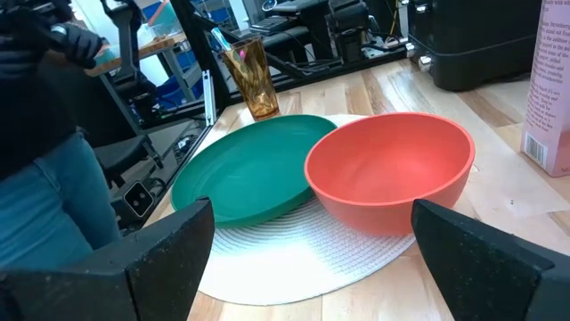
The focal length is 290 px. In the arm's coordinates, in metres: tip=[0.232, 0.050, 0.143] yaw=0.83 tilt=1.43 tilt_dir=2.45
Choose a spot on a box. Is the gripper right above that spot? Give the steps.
Box: pixel (545, 145)
Where the gripper would land: below the image
Gap right in the image: about 0.207 m
Gap up in the image: about 0.160 m
Image right, in the arm's axes = (cos(yaw), sin(yaw)) = (cos(0.83), sin(0.83)) = (0.675, 0.738)
Image up, in the arm's axes = (-sin(yaw), cos(yaw)) = (-0.738, 0.675)
Move = gap right * image right + gap up * image up = 0.207 * (0.675, 0.738) + 0.160 * (-0.738, 0.675) = (0.022, 0.261) m
Goal = tip + move = (0.232, 0.050) + (0.022, 0.261) = (0.254, 0.311) m
Distance to move = sqrt(0.022^2 + 0.261^2) = 0.262 m
Lined up (within 0.02 m)? 0.262 >= 0.02, so no
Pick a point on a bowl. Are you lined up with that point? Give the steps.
Bowl: pixel (393, 160)
Where the gripper would land: below the image
Gap right in the image: about 0.076 m
Gap up in the image: about 0.205 m
Image right, in the arm's axes = (cos(yaw), sin(yaw)) = (cos(0.83), sin(0.83)) = (0.675, 0.738)
Image up, in the arm's axes = (-sin(yaw), cos(yaw)) = (-0.738, 0.675)
Move = gap right * image right + gap up * image up = 0.076 * (0.675, 0.738) + 0.205 * (-0.738, 0.675) = (-0.100, 0.194) m
Goal = tip + move = (0.232, 0.050) + (-0.100, 0.194) = (0.132, 0.244) m
Distance to move = sqrt((-0.100)^2 + 0.194^2) = 0.218 m
Lined up (within 0.02 m)? 0.218 >= 0.02, so no
